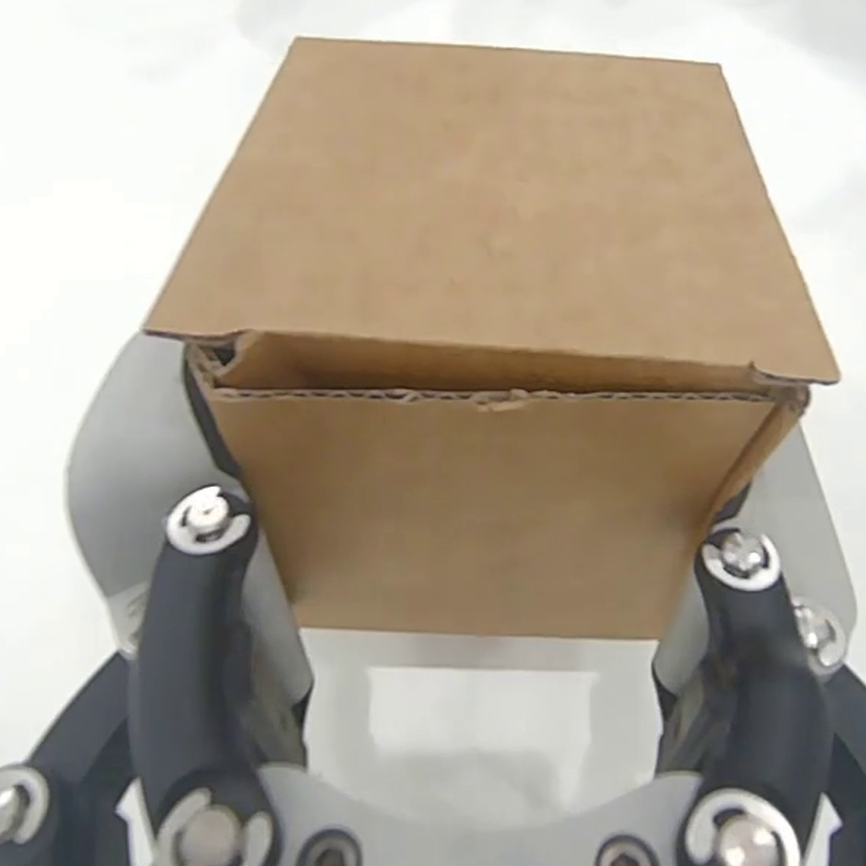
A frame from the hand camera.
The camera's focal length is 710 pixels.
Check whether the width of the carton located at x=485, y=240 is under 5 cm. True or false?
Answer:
False
